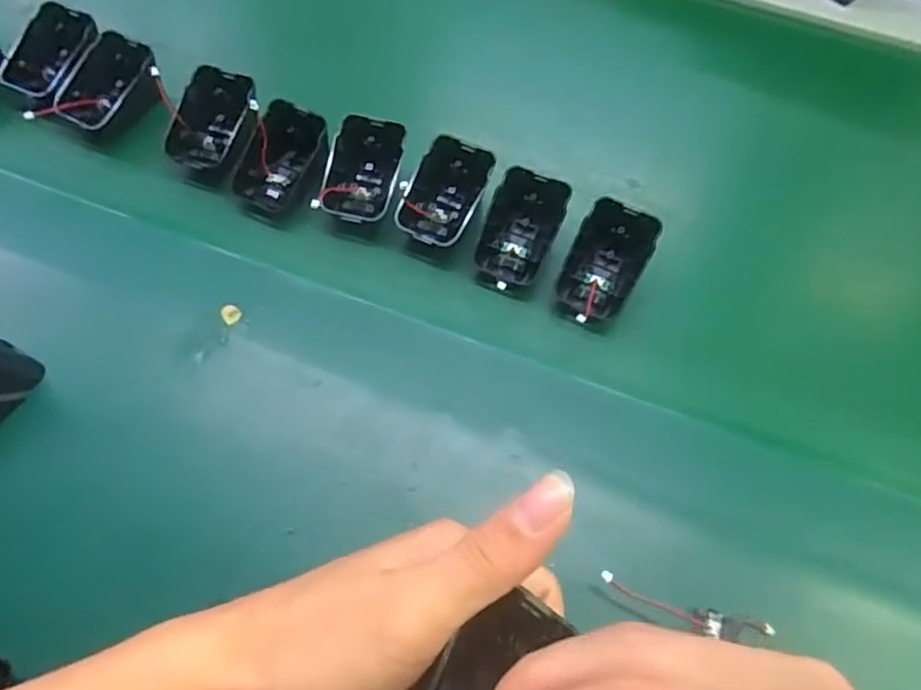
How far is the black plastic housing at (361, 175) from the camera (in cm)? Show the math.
Edges: (376, 118), (349, 222)
Real span: about 6.9 cm
Apparent span = sqrt((376 - 349)^2 + (222 - 118)^2) = 107 px
Focal length: about 670 px
Depth = focal length * real span / apparent span = 670 * 6.9 / 107 = 43.2 cm
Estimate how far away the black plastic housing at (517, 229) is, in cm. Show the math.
Edges: (540, 174), (499, 291)
Real span: about 7.7 cm
Apparent span = sqrt((540 - 499)^2 + (291 - 174)^2) = 124 px
Depth = focal length * real span / apparent span = 670 * 7.7 / 124 = 41.6 cm
